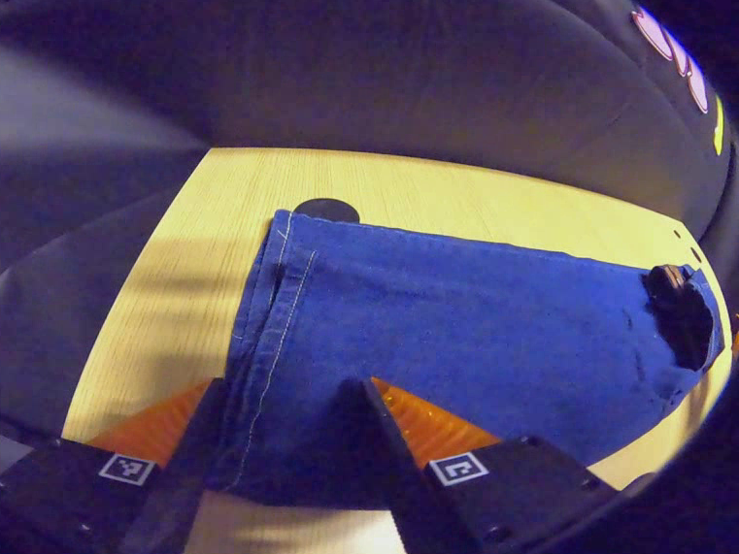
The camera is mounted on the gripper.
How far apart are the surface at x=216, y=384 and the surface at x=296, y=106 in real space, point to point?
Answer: About 0.278 meters apart.
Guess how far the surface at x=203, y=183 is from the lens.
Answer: Close to 0.263 meters.
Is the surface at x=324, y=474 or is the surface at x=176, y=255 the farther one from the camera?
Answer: Farther: the surface at x=176, y=255
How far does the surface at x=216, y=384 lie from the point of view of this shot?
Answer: Maybe 0.130 meters.
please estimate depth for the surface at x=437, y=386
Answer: The surface at x=437, y=386 sits about 0.165 meters away.
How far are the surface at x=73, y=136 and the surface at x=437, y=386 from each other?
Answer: I get 0.382 meters.
